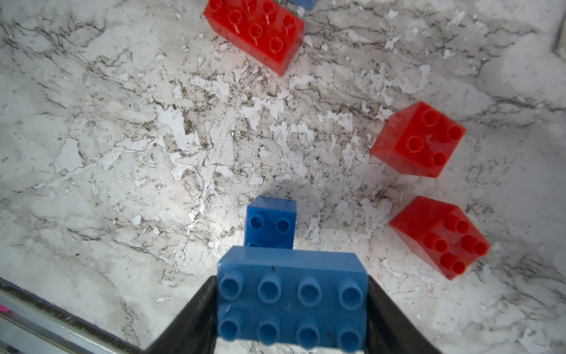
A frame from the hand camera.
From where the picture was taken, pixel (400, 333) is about 0.06 meters away.
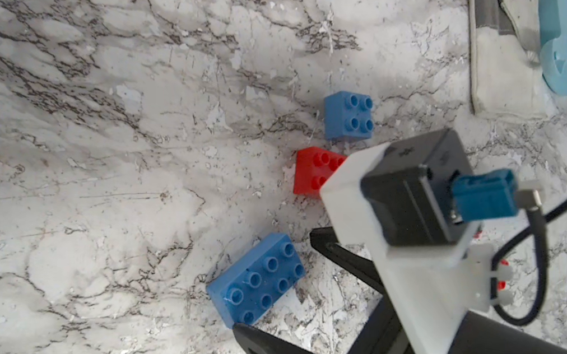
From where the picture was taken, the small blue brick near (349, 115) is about 0.30 meters away.
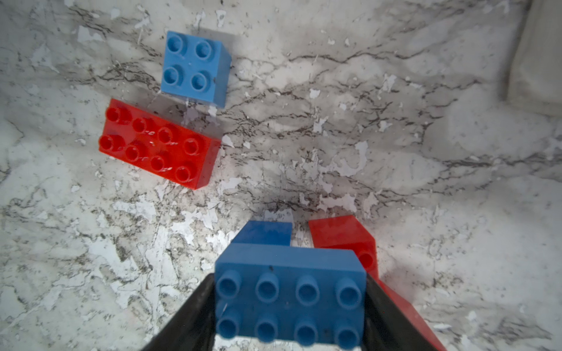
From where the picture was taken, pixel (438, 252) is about 0.14 meters away.
